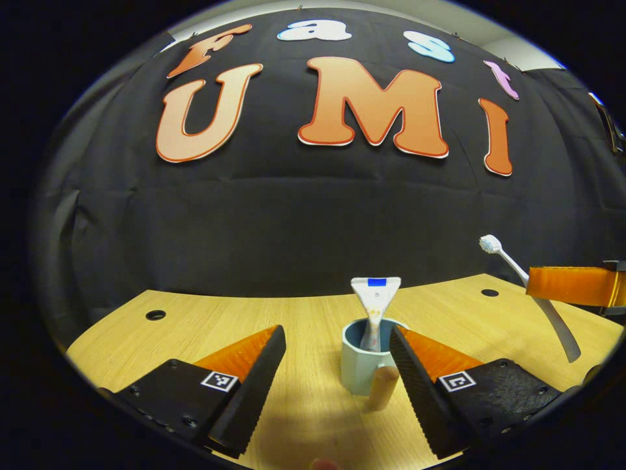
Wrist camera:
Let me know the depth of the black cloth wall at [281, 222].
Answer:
488 millimetres
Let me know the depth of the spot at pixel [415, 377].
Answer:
76 millimetres
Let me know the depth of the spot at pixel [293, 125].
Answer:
428 millimetres
